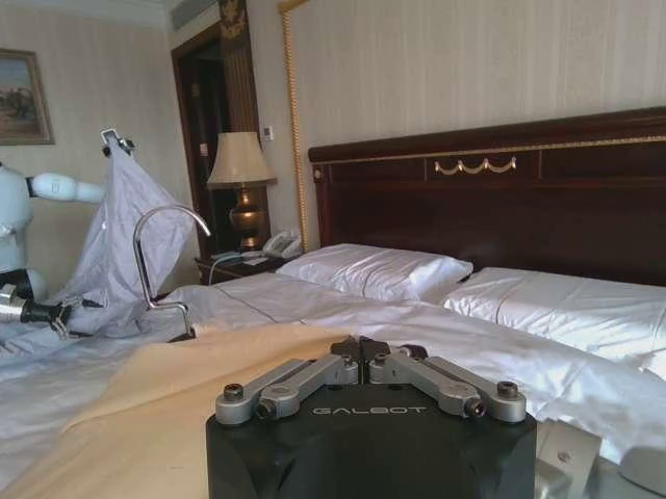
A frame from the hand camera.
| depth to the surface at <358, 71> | 79.7 inches |
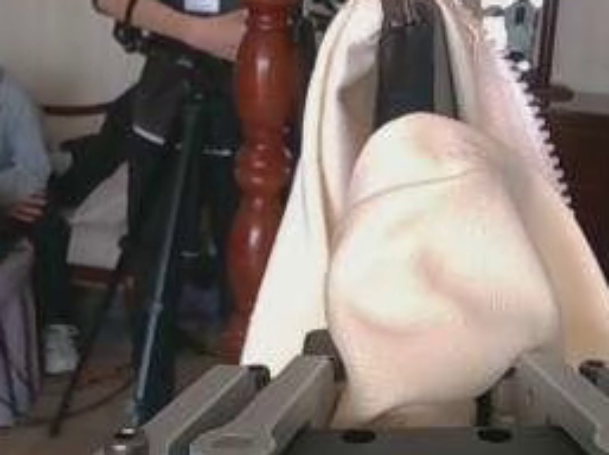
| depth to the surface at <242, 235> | 48.1 inches |
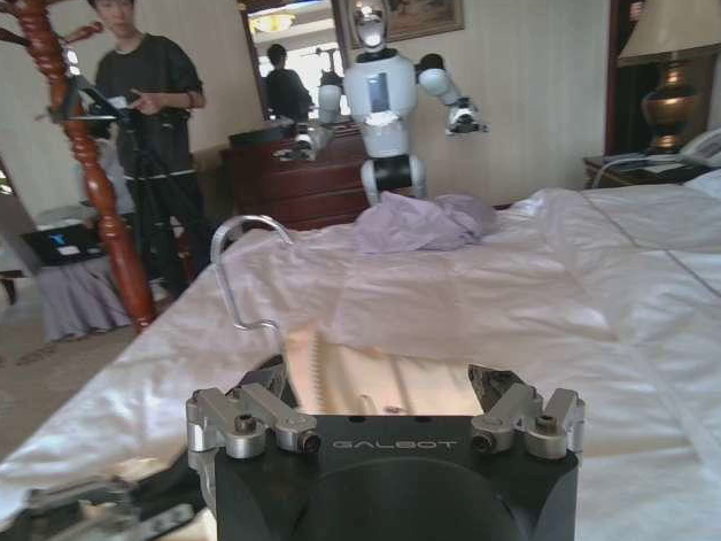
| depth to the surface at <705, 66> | 80.9 inches |
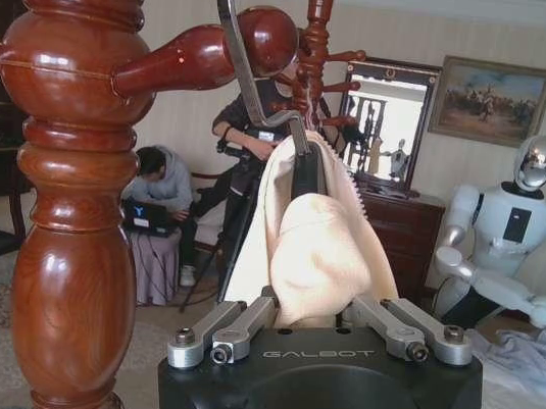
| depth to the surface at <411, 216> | 116.9 inches |
